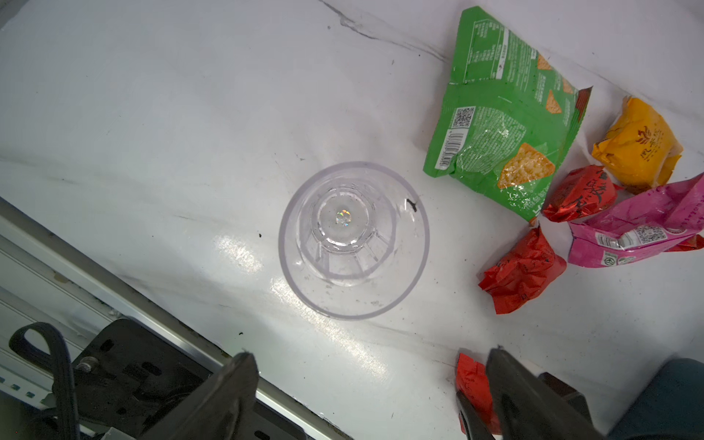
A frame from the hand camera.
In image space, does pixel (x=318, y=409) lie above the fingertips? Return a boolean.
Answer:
False
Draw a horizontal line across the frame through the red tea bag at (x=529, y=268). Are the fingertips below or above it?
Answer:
Below
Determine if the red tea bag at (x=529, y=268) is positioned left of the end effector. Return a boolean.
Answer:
False
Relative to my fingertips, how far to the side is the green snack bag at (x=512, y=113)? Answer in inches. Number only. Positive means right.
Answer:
4.6
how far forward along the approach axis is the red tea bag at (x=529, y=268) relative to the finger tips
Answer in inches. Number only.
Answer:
5.0
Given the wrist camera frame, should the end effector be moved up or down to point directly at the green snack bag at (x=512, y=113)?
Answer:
up
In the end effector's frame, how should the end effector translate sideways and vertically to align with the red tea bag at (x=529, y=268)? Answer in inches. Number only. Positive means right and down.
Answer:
6.4, 2.2
